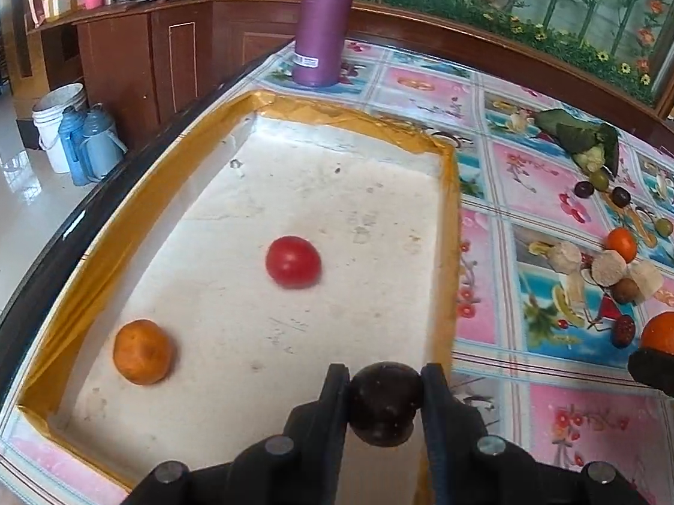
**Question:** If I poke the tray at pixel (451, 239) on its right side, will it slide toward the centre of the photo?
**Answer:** yes

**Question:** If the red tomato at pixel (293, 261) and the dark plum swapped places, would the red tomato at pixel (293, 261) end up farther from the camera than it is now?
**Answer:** no

